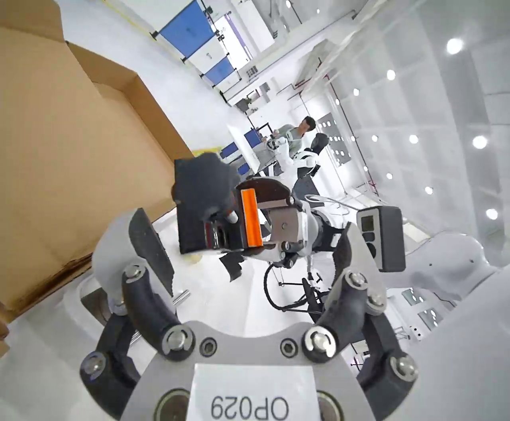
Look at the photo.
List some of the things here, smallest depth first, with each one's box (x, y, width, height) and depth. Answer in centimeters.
- blue partition panel: [244, 129, 17, 19], 332.1 cm
- blue partition panel: [220, 142, 18, 16], 377.4 cm
- blue partition panel: [159, 1, 55, 57], 381.1 cm
- blue partition panel: [205, 57, 29, 28], 524.5 cm

